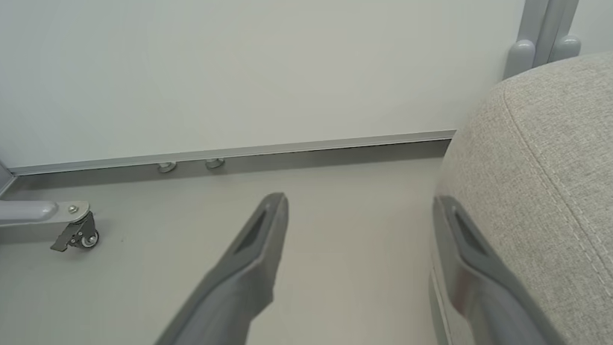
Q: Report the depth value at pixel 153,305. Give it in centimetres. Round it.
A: 56
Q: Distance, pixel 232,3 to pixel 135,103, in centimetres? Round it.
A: 24
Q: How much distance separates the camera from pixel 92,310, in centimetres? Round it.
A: 58
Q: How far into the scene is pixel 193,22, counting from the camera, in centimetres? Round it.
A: 53
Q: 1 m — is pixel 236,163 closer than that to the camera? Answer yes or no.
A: Yes
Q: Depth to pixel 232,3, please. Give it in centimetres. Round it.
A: 51
